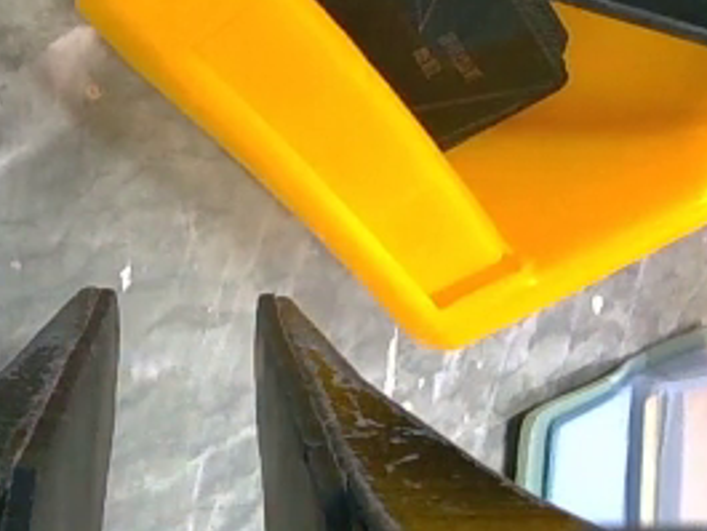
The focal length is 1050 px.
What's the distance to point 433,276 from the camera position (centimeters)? 21
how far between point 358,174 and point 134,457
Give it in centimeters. 7
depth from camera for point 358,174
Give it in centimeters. 19
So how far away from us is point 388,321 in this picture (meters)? 0.27
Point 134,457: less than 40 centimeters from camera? yes
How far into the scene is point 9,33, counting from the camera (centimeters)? 17
